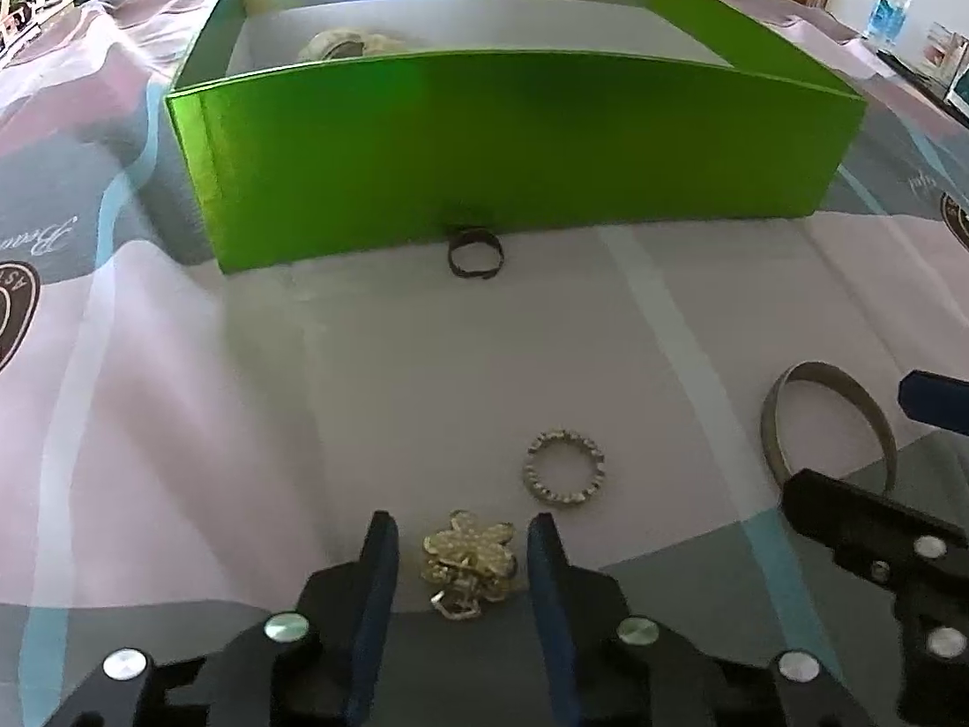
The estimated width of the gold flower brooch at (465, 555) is 22 millimeters.
